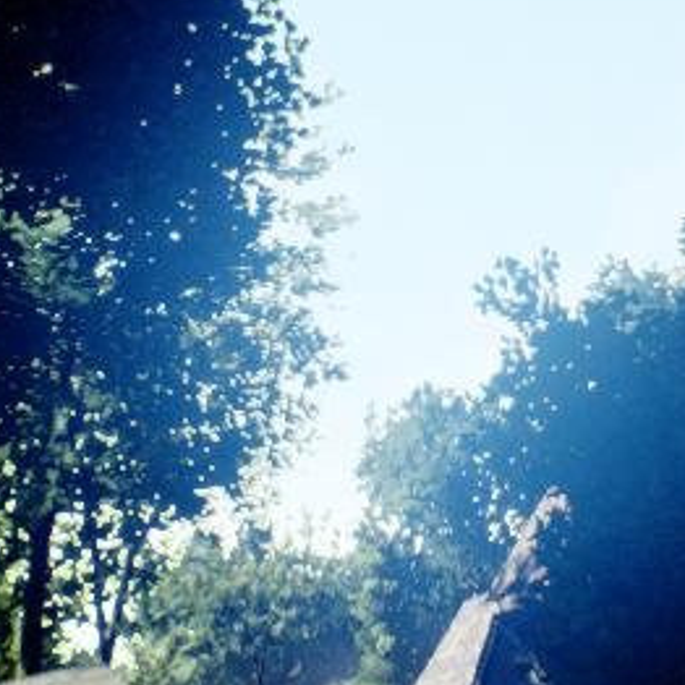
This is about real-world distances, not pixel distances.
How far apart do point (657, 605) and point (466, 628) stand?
129 feet

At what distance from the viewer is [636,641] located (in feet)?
30.3

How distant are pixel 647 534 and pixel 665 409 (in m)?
1.62

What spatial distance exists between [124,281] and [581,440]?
9896 mm

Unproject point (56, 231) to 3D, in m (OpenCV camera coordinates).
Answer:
(-6.74, -2.79, 21.28)

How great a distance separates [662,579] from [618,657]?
1.05 metres

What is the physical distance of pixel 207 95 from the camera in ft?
44.2

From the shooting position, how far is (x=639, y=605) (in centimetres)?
1004

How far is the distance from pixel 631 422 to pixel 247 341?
85.9 ft

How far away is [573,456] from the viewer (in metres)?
11.0

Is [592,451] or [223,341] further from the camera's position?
[223,341]

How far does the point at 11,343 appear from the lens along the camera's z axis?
2216cm

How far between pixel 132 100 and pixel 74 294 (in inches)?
357

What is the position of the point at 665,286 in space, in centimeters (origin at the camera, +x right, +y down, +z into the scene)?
(2866, -496, 7052)

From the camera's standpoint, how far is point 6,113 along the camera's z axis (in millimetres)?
11798

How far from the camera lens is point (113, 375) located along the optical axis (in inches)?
592

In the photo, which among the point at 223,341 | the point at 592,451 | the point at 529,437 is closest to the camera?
the point at 592,451

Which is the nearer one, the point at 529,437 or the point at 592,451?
the point at 592,451

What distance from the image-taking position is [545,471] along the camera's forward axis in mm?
11432

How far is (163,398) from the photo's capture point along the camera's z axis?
15826mm

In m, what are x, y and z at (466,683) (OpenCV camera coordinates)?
(6.15, 15.93, 41.06)

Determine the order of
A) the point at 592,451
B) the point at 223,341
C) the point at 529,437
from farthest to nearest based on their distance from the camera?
1. the point at 223,341
2. the point at 529,437
3. the point at 592,451
